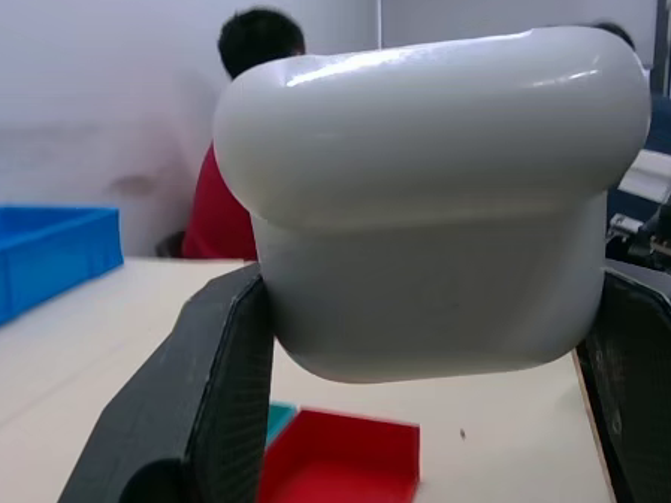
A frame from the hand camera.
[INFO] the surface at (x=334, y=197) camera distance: 7.4 cm
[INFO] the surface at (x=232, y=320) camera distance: 7.9 cm
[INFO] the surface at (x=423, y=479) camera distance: 34.3 cm
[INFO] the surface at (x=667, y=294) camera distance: 7.4 cm
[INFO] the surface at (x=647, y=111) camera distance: 6.9 cm
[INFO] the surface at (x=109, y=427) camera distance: 6.3 cm
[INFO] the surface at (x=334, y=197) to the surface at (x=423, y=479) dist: 30.7 cm
